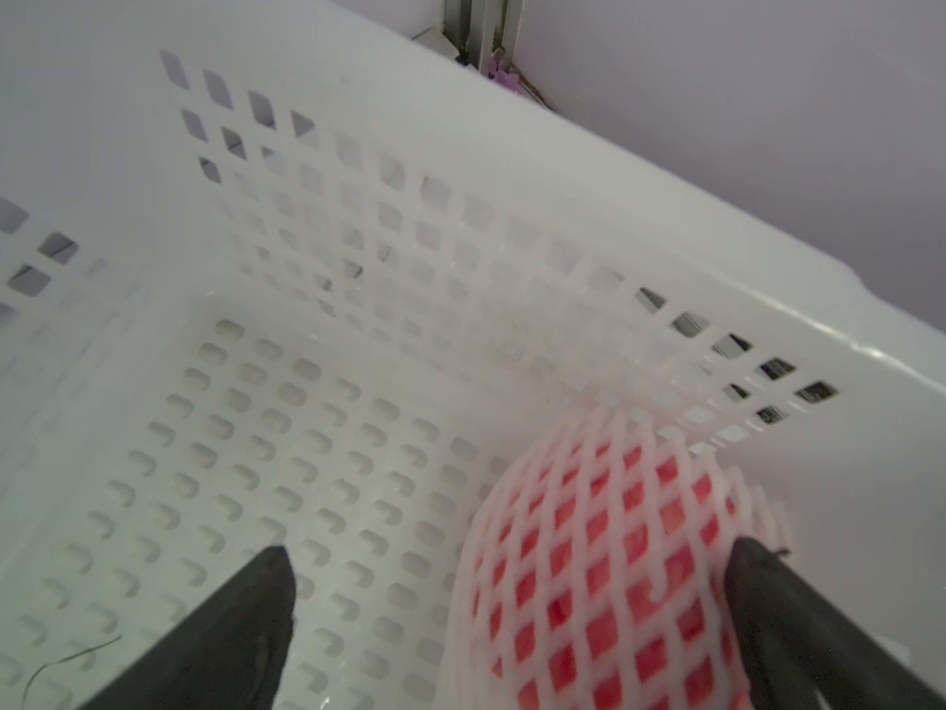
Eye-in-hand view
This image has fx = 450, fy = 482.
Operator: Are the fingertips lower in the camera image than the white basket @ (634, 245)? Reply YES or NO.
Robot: YES
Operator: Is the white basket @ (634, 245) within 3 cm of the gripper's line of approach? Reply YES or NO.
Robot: NO
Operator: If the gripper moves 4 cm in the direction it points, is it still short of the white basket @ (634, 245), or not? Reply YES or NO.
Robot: NO
